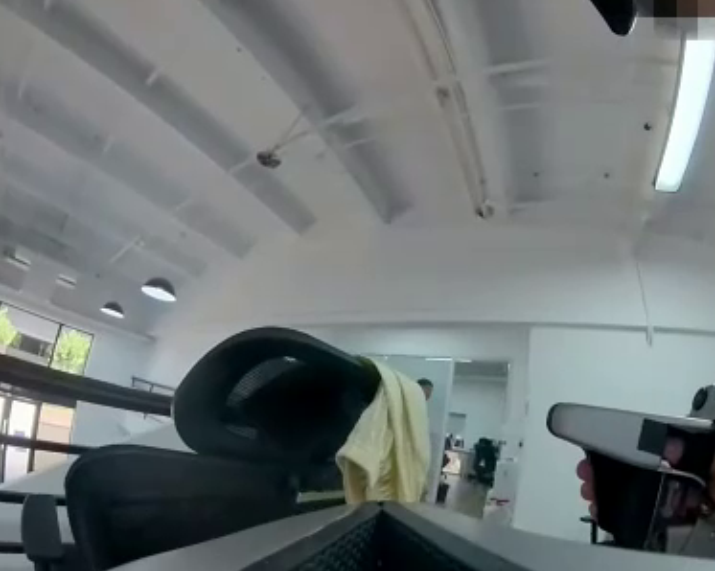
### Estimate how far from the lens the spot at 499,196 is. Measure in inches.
108.4 inches.

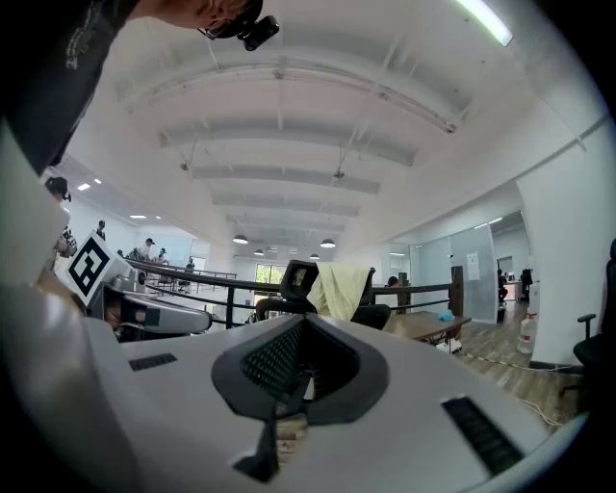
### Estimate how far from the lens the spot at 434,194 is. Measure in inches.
81.5 inches.

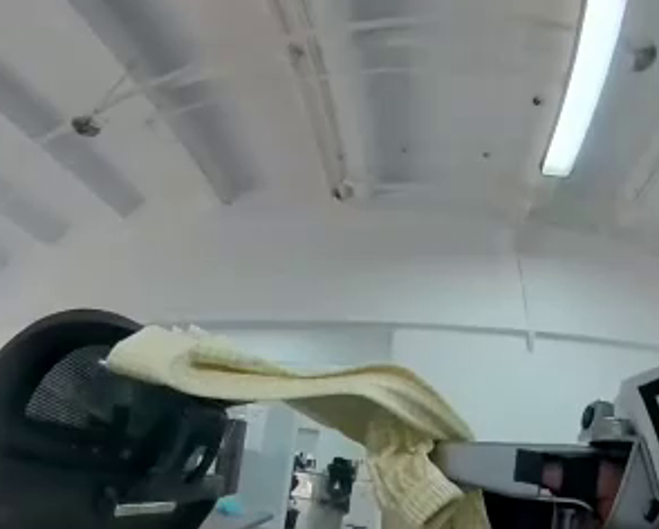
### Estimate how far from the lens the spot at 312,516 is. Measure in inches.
122.4 inches.

